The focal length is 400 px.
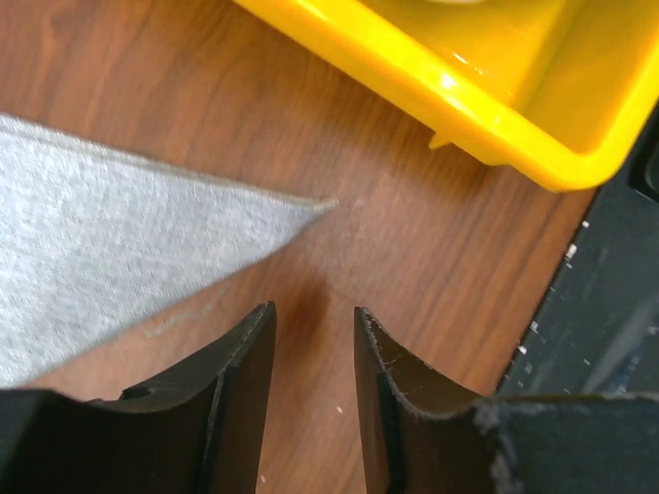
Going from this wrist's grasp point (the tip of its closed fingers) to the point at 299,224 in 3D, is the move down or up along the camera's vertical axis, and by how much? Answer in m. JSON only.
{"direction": "up", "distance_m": 0.035}

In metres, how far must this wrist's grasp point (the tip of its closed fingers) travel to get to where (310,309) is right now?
0.04

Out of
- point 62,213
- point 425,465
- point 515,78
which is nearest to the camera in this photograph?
point 425,465

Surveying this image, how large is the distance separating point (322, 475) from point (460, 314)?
0.10m

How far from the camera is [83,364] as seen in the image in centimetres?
17.4

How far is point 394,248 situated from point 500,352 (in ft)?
0.26

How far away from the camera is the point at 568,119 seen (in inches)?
6.27

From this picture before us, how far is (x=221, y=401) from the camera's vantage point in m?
0.08

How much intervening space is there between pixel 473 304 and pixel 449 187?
6.0 cm

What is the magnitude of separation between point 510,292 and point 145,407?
0.19 metres

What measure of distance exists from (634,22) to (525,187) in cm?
7.7

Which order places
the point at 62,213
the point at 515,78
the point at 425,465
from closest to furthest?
the point at 425,465 → the point at 62,213 → the point at 515,78

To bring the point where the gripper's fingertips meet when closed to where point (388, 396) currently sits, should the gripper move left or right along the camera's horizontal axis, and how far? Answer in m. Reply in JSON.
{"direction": "right", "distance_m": 0.018}

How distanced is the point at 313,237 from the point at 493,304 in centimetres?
9.8

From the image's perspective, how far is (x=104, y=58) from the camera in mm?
167

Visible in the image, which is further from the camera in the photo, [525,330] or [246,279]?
[525,330]

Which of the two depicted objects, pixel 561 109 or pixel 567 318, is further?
pixel 567 318

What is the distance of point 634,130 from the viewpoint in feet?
0.46

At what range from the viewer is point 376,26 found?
122mm

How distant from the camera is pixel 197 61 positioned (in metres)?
0.17

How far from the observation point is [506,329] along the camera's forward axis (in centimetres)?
20.6

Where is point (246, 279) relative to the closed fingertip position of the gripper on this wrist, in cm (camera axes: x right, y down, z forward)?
(-3.3, -1.1, 3.5)

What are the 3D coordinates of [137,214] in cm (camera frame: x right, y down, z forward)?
(-8.5, -1.5, 17.0)

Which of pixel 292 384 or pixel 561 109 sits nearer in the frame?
pixel 561 109

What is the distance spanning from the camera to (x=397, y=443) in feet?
0.20

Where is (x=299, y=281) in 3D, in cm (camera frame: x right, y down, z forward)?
(-1.7, 1.4, 18.7)

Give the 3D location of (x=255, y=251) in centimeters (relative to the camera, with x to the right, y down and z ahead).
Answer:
(-3.5, 0.1, 17.5)
